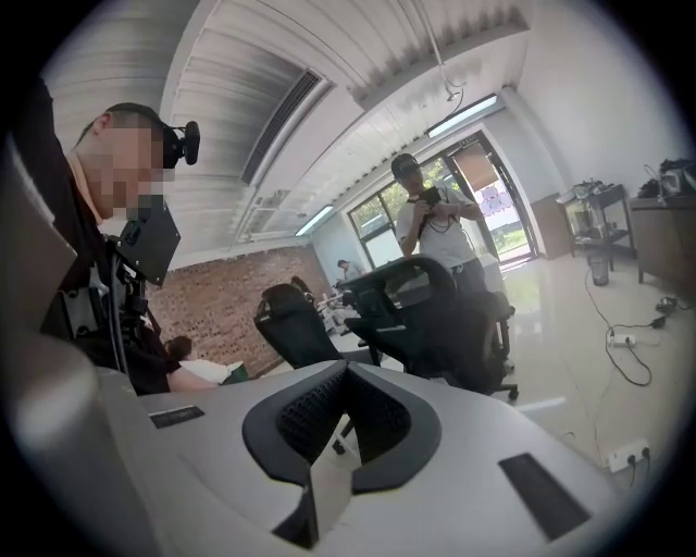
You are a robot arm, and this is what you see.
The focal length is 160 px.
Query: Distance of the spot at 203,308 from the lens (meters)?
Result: 3.475m
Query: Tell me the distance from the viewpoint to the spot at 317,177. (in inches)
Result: 143.4in
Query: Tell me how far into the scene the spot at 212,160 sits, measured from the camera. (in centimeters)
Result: 182.4cm
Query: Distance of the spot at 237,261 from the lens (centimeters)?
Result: 444.0cm
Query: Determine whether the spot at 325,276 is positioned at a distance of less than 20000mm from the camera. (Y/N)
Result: Y
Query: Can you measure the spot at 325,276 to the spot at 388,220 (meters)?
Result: 3.402m
